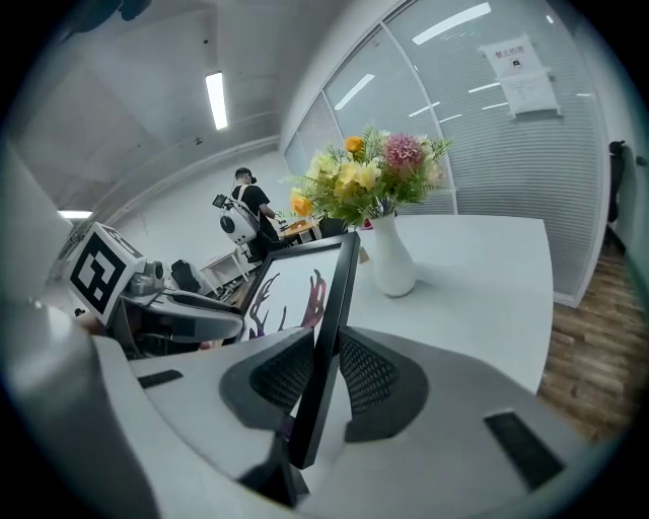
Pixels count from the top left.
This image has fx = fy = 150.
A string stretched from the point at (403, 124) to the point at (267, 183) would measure 344 centimetres.
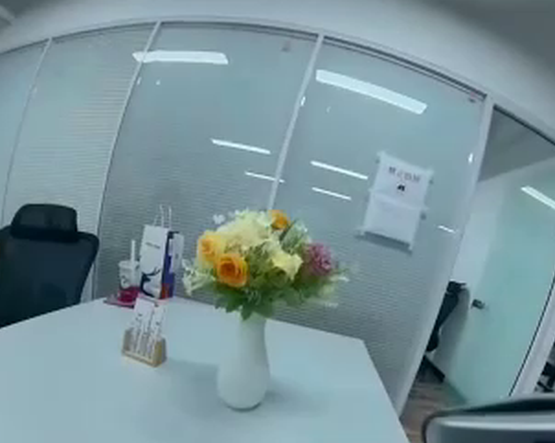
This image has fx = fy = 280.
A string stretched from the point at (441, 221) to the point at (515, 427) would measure 166 centimetres.
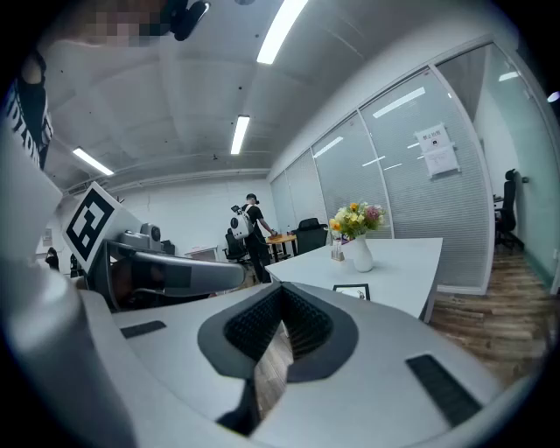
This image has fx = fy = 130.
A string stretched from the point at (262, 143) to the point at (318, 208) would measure 253 centimetres.
